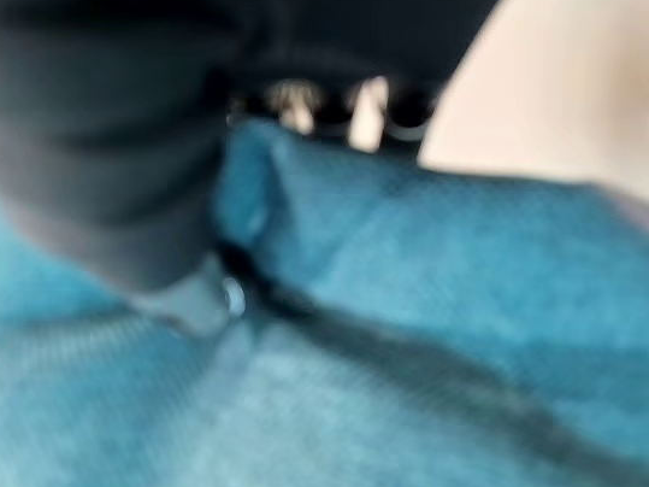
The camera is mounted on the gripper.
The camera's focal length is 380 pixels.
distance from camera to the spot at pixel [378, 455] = 7 centimeters.
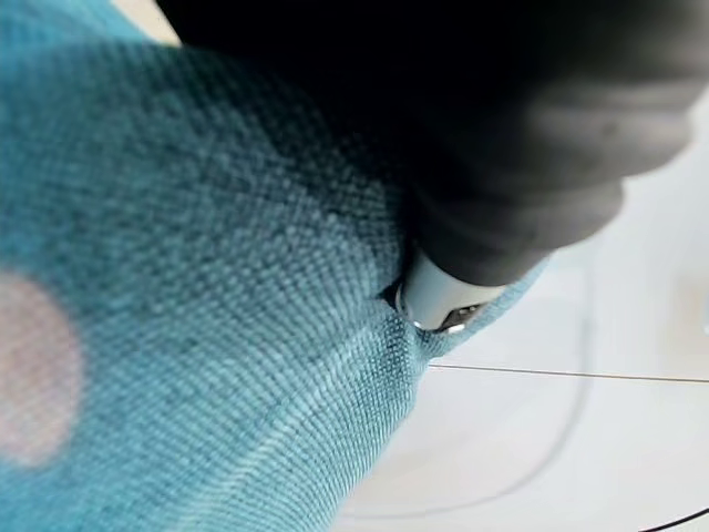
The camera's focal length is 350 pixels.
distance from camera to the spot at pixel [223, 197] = 6 centimeters.
